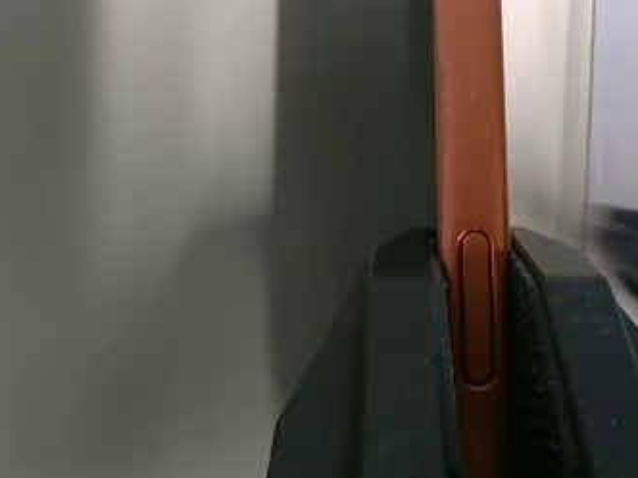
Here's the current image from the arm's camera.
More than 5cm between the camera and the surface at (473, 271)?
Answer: Yes.
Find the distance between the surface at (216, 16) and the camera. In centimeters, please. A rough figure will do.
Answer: 11cm.
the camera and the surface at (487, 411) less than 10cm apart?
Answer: Yes.
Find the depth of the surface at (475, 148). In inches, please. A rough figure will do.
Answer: 3in.
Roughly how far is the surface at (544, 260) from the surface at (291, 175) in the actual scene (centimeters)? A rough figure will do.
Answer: 5cm.
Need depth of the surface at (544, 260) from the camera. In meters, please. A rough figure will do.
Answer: 0.08m.
